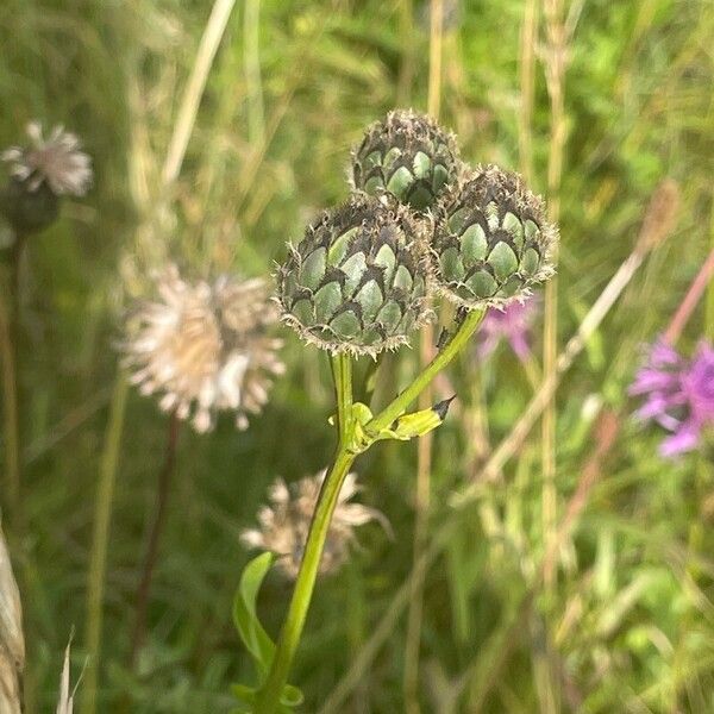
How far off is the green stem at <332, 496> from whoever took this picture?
201 mm
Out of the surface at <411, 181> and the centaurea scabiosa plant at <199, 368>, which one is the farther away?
the centaurea scabiosa plant at <199, 368>
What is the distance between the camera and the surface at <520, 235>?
204 mm
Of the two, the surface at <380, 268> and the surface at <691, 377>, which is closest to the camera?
the surface at <380, 268>
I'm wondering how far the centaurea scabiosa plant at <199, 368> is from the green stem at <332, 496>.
99 mm
